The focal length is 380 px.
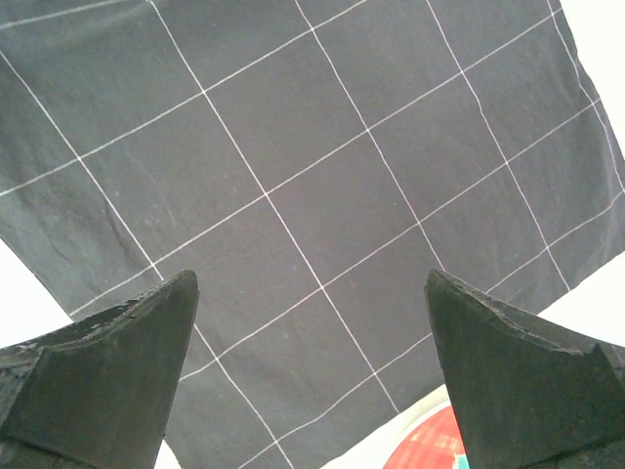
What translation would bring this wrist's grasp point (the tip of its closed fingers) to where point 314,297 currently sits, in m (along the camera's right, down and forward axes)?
(0.001, 0.033, 0.154)

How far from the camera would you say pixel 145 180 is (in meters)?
0.276

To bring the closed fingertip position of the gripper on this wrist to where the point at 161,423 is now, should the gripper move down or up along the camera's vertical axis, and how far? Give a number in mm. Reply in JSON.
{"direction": "down", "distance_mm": 40}

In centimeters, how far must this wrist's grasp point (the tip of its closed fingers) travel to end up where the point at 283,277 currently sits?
15.1

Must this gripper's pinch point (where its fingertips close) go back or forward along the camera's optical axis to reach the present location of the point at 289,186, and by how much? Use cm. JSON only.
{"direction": "forward", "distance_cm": 14.6}

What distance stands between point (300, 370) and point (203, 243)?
0.414ft

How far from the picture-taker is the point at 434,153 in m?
0.315

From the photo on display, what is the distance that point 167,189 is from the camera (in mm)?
279

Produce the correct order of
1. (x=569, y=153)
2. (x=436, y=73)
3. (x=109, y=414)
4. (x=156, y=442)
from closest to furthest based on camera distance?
1. (x=109, y=414)
2. (x=156, y=442)
3. (x=436, y=73)
4. (x=569, y=153)

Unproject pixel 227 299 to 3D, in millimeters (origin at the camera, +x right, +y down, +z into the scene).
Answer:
(-68, 50, 292)

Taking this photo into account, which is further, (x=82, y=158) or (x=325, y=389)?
(x=325, y=389)

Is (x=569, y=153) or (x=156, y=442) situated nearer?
(x=156, y=442)

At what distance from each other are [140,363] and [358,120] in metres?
0.251

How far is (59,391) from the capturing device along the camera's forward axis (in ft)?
0.223

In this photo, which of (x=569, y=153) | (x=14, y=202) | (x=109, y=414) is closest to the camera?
(x=109, y=414)

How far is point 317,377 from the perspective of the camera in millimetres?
308

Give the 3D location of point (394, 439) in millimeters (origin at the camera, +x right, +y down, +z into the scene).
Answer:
(67, 175, 324)

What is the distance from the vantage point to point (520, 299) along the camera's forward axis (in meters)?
0.338

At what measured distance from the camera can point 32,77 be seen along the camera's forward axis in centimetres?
25.7

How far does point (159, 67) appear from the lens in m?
0.272

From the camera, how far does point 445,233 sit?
1.053 feet

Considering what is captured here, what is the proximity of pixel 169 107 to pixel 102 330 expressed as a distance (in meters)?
0.227

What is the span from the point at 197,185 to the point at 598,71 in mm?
369

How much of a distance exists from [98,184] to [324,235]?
0.557 feet

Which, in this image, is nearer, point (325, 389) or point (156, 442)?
point (156, 442)

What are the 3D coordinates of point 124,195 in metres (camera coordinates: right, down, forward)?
(-0.138, -0.028, 0.274)

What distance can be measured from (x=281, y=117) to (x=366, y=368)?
0.213 m
